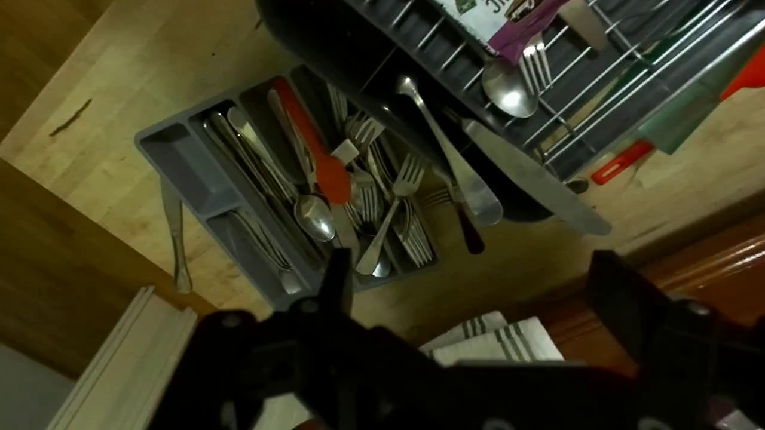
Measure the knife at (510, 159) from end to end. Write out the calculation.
True span ≈ 14.3 cm
Edges: (457, 117), (604, 235)
Span in the image = sqrt((604 - 457)^2 + (235 - 117)^2) = 189 px
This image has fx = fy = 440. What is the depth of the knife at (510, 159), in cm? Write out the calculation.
Depth = focal length * true span / span in the image = 440 * 14.3 / 189 = 33.3 cm
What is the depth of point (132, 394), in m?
1.688
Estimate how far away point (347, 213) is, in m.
0.558
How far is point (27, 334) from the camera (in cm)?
231.3
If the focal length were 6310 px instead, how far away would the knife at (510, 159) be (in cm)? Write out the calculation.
Depth = focal length * true span / span in the image = 6310 * 14.3 / 189 = 477.4 cm
